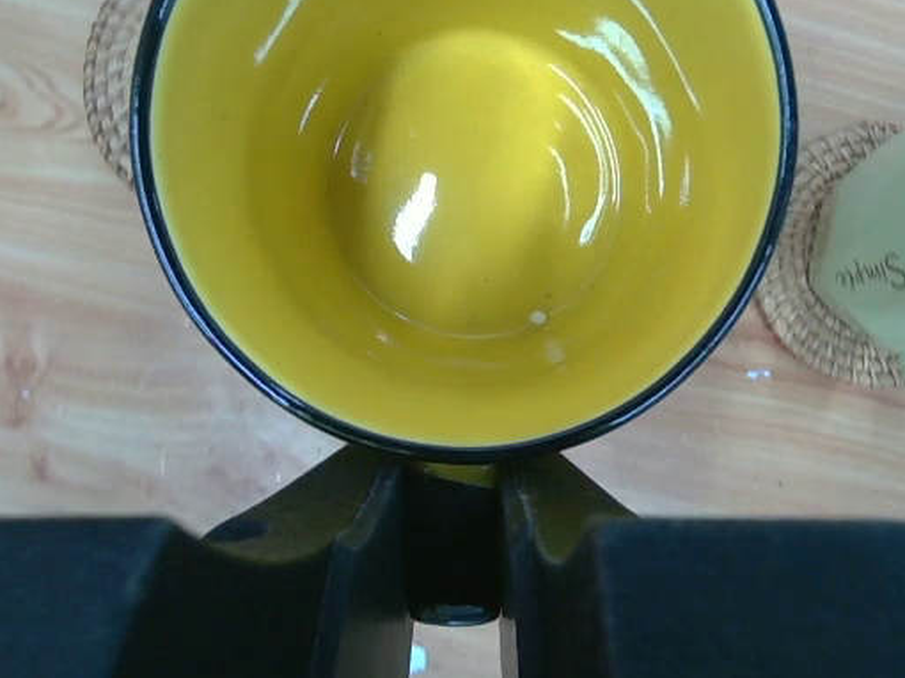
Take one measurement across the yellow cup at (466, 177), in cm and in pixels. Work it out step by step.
Physical size ≈ 8.9 cm
Endpoints: (137, 177), (790, 177)
Size in pixels = 790 − 137 = 653 px
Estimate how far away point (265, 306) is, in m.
0.106
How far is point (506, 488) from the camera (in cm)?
9.1
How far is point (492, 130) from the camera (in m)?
0.131
